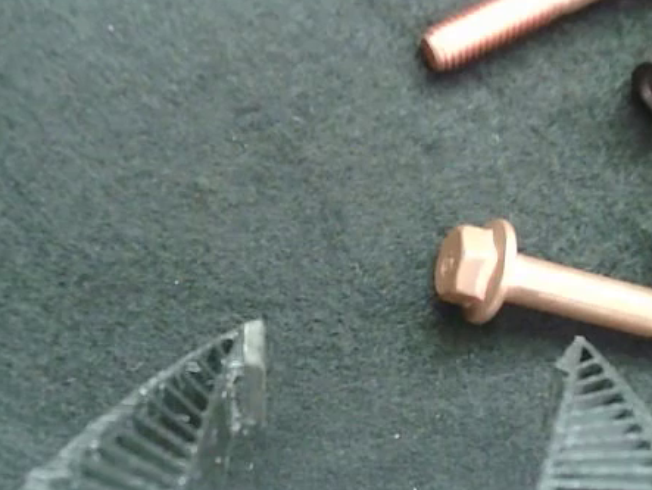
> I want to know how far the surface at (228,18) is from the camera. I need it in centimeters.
13.3 centimeters
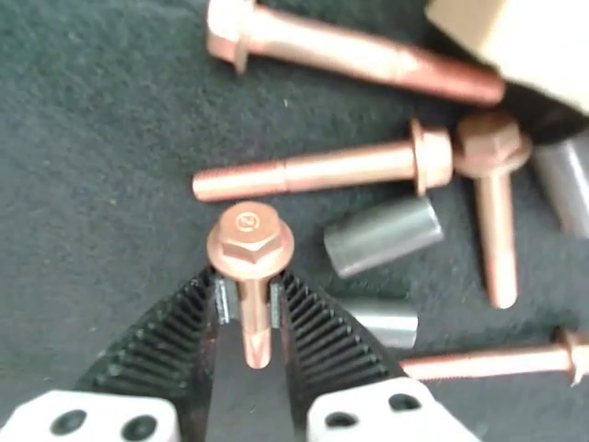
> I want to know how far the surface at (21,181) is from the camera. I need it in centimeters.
14.0 centimeters
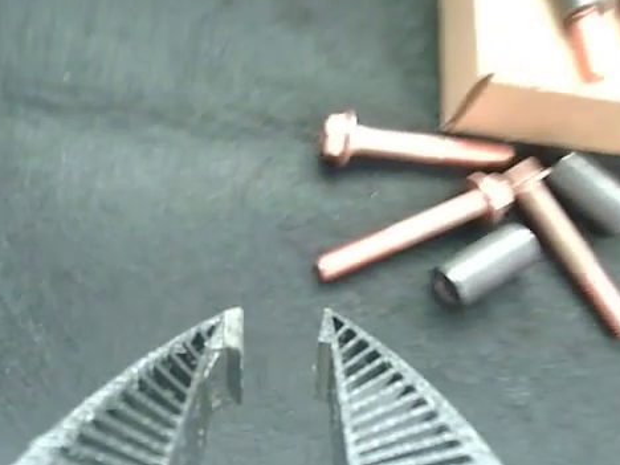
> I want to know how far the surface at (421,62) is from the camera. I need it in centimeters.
24.2 centimeters
